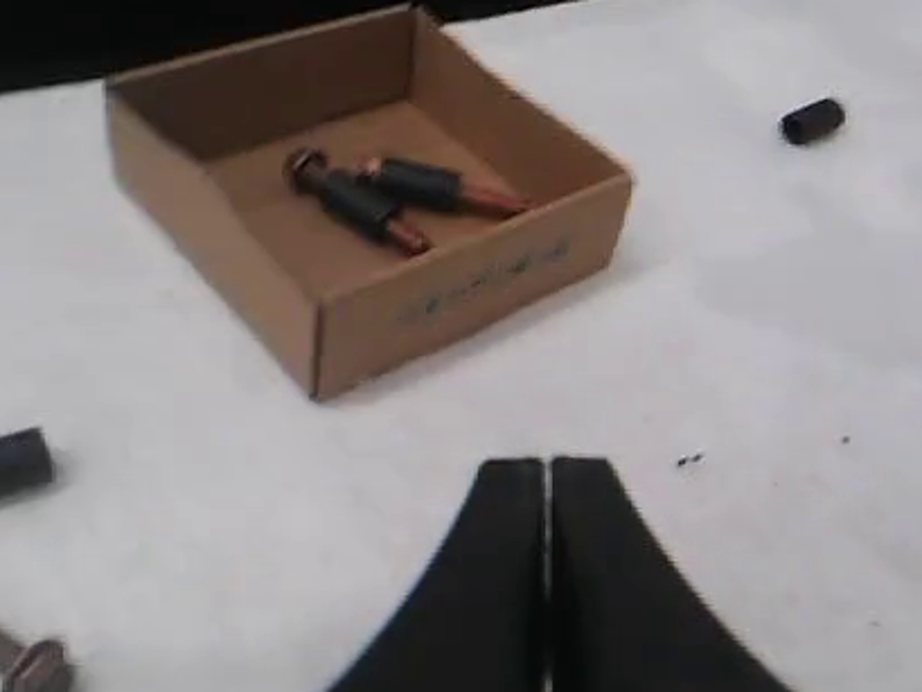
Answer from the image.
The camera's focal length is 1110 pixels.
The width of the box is 6 inches.
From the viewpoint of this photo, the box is 18 inches away.
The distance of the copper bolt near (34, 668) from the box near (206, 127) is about 9 inches.
